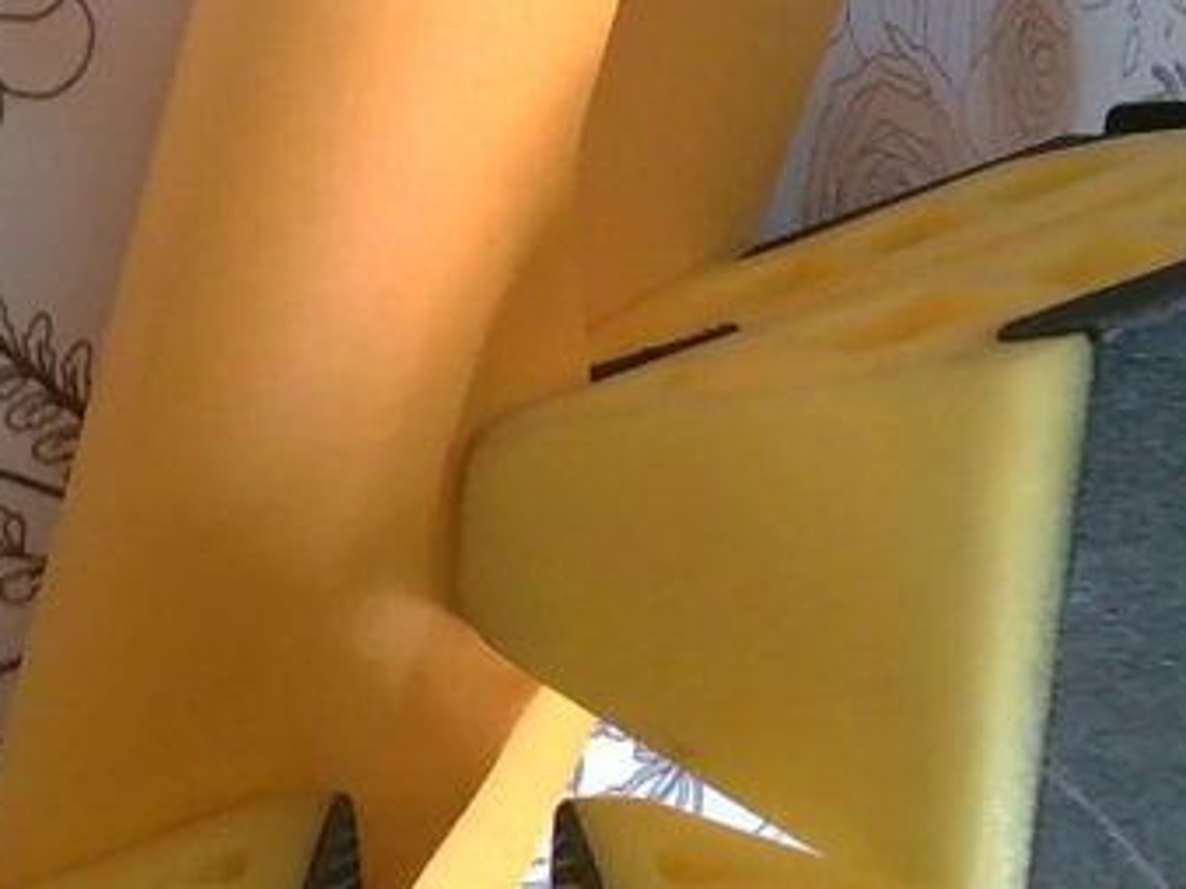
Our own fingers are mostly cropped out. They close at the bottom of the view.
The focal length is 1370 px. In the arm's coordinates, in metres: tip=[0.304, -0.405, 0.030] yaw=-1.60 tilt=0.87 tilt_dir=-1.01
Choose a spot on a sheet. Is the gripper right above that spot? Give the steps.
Sheet: pixel (390, 148)
Spot straight below the gripper: (399, 835)
Offset right in the image ≈ -0.011 m
Offset up in the image ≈ 0.047 m
Image right, in the arm's axes = (cos(yaw), sin(yaw)) = (cos(-1.60), sin(-1.60)) = (-0.029, -1.000)
Image up, in the arm's axes = (-sin(yaw), cos(yaw)) = (1.000, -0.029)
Move = offset right * image right + offset up * image up = -0.011 * (-0.029, -1.000) + 0.047 * (1.000, -0.029) = (0.047, 0.010) m
Target = tip + move = (0.304, -0.405) + (0.047, 0.010) = (0.351, -0.395) m
Length of the move = sqrt(0.047^2 + 0.010^2) = 0.048 m
Lined up (within 0.02 m)? 0.048 >= 0.02, so no
